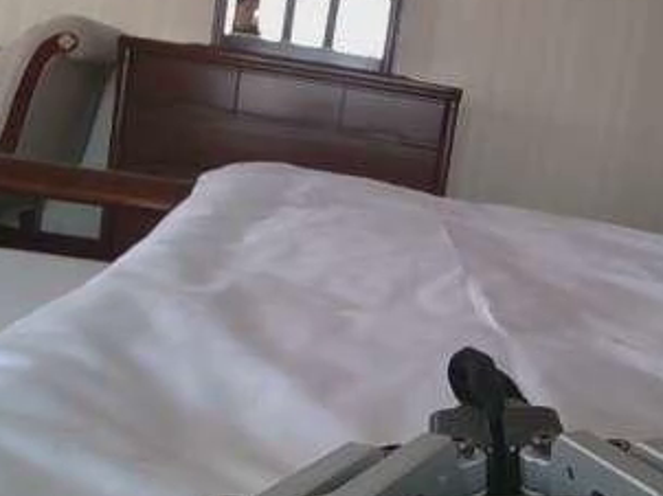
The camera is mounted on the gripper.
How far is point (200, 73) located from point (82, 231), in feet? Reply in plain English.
3.1 feet

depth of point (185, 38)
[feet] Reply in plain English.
11.3 feet or so.

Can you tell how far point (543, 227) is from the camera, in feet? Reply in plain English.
It's roughly 3.9 feet from the lens.

